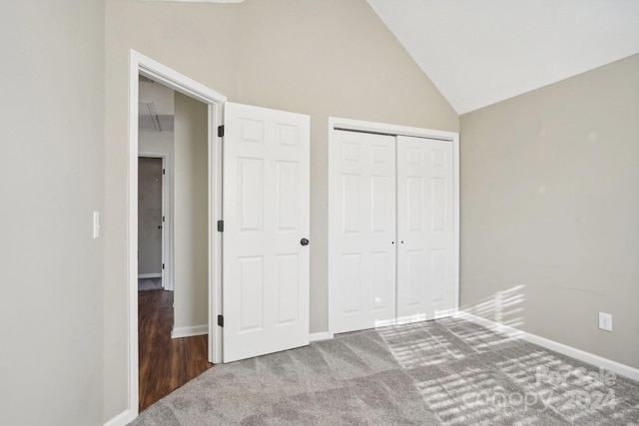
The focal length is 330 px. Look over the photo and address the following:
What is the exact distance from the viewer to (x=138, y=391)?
2041 mm

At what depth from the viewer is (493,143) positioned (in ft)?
11.4

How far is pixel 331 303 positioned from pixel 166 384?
1.52 m

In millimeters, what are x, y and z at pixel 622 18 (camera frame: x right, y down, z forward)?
(2088, -1341, 2299)

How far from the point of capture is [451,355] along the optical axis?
2789mm

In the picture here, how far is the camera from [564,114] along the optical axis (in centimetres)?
287

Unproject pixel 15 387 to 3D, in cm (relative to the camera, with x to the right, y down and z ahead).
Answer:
(-85, 49, 93)

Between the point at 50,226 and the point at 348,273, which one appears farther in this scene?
the point at 348,273

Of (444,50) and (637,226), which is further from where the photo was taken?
(444,50)

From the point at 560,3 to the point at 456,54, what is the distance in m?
0.96

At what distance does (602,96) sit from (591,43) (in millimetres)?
412

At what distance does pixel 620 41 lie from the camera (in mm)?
2414

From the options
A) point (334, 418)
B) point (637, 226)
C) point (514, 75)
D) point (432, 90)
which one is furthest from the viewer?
point (432, 90)

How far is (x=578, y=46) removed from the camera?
2.59 meters

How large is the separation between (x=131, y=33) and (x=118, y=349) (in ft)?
5.88

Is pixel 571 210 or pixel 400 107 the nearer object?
pixel 571 210

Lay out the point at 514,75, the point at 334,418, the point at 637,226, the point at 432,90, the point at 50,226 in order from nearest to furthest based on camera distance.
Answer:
the point at 50,226
the point at 334,418
the point at 637,226
the point at 514,75
the point at 432,90

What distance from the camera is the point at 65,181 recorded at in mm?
1297

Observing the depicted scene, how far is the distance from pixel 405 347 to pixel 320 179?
5.59 ft

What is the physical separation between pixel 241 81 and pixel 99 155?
1.42m

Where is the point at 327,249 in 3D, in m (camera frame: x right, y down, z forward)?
(0.08, 0.35, 3.20)

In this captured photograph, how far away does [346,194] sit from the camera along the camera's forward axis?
3.32 meters

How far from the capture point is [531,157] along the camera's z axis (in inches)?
123
